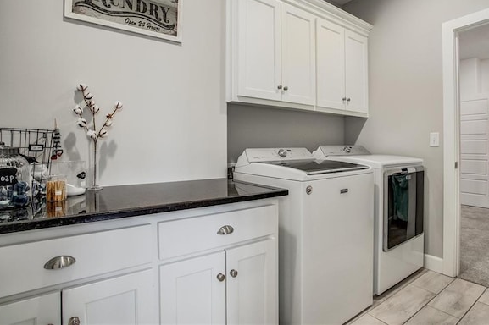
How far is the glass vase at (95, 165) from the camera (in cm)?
142.1
